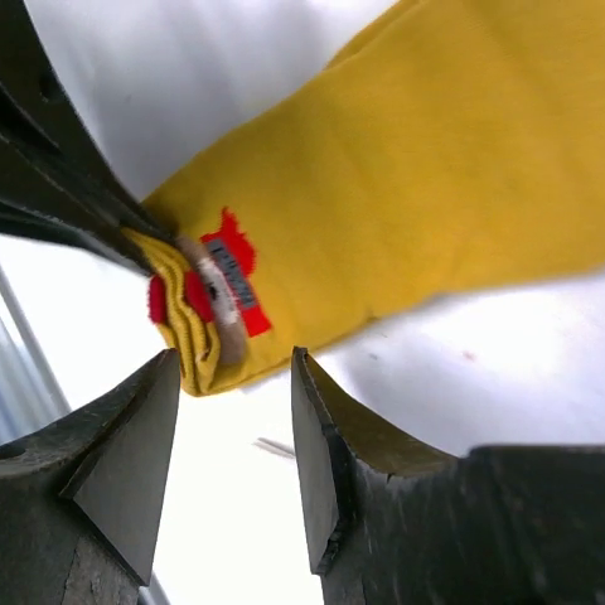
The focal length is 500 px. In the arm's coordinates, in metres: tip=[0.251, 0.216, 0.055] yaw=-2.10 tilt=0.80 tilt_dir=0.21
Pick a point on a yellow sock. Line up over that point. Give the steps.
Yellow sock: pixel (460, 154)
Spot straight below the gripper: (293, 326)
Gap right in the image ≈ 0.049 m
Gap up in the image ≈ 0.060 m
Image right, in the arm's axes = (cos(yaw), sin(yaw)) = (cos(-2.10), sin(-2.10)) = (-0.505, -0.863)
Image up, in the arm's axes = (-sin(yaw), cos(yaw)) = (0.863, -0.505)
Move = gap right × image right + gap up × image up = 0.049 × (-0.505, -0.863) + 0.060 × (0.863, -0.505) = (0.027, -0.073) m
Goal = tip + move = (0.251, 0.216) + (0.027, -0.073) = (0.278, 0.143) m
Distance to move = √(0.027² + (-0.073)²) = 0.078 m
Lined up already (within 0.02 m)? 0.078 ≥ 0.02, so no
